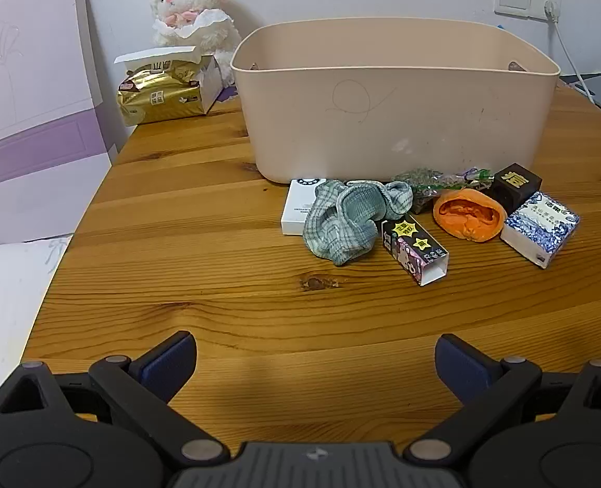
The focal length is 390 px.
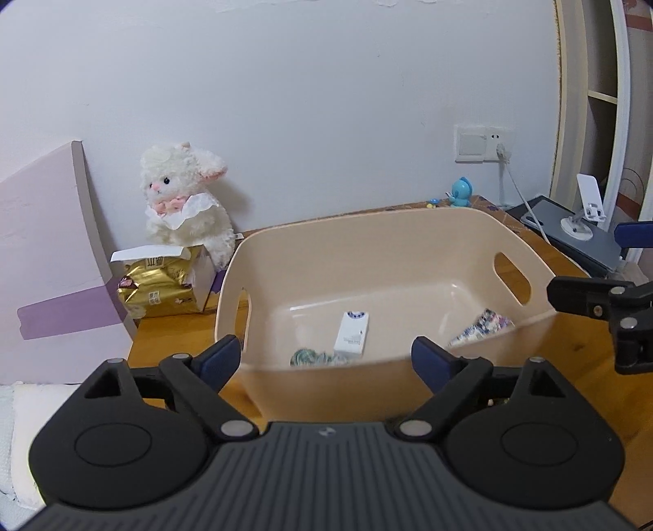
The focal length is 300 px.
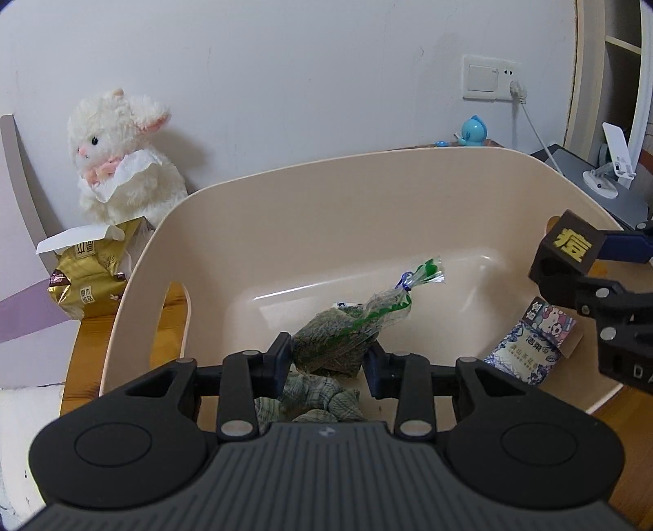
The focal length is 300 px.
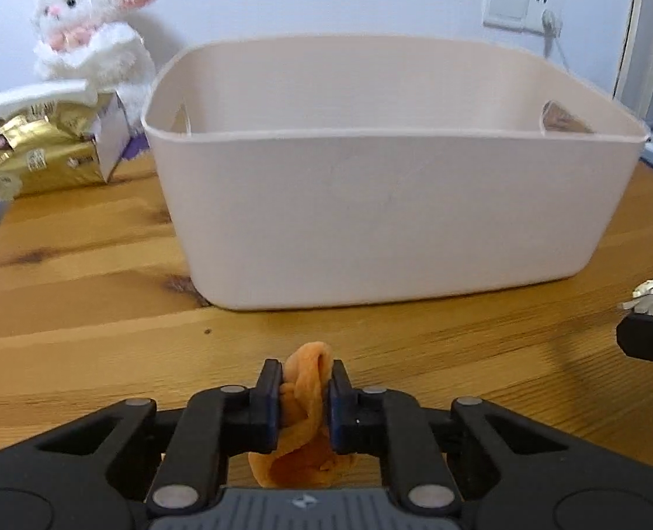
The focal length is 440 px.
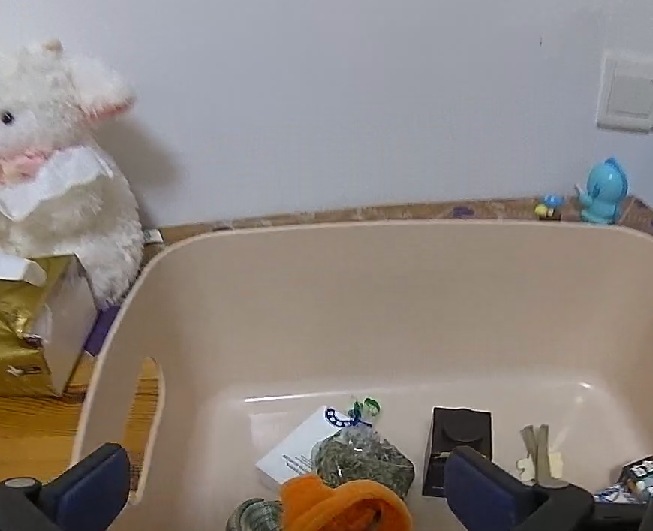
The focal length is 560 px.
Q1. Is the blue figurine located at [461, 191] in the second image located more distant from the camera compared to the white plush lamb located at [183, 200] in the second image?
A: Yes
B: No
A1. A: Yes

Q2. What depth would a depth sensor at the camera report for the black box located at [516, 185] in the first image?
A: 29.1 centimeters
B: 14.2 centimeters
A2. A: 29.1 centimeters

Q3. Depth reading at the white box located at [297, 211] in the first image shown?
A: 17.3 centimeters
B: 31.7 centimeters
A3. B: 31.7 centimeters

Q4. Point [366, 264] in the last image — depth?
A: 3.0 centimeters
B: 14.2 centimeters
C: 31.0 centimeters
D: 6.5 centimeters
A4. C: 31.0 centimeters

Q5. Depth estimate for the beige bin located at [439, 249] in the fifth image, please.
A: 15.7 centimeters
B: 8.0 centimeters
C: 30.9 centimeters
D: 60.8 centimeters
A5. C: 30.9 centimeters

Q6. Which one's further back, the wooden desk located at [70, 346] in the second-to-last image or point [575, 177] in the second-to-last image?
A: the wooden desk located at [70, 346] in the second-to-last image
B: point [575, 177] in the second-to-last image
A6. A: the wooden desk located at [70, 346] in the second-to-last image

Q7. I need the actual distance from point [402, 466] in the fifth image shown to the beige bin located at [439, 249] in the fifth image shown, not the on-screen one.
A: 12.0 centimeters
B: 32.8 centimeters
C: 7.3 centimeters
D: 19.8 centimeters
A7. A: 12.0 centimeters

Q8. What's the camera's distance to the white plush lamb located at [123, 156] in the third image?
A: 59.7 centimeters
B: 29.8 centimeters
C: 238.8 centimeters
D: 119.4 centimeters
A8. B: 29.8 centimeters

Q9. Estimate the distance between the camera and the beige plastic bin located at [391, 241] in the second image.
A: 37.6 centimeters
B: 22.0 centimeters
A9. A: 37.6 centimeters

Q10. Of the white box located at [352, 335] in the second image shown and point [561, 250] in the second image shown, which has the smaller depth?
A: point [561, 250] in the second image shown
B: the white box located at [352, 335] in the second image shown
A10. B: the white box located at [352, 335] in the second image shown

